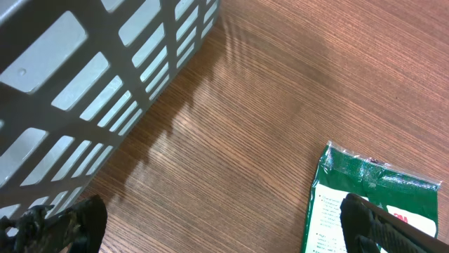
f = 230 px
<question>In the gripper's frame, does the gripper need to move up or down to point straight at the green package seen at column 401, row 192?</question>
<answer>To aim directly at the green package seen at column 401, row 192, the end effector must shift, in its own frame, down.</answer>
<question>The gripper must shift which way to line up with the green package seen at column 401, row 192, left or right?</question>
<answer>With respect to the fingers, the green package seen at column 401, row 192 is located on the right.</answer>
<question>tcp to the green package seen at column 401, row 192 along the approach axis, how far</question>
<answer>The fingertips would draw even with the green package seen at column 401, row 192 after a forward move of 4.4 inches.</answer>
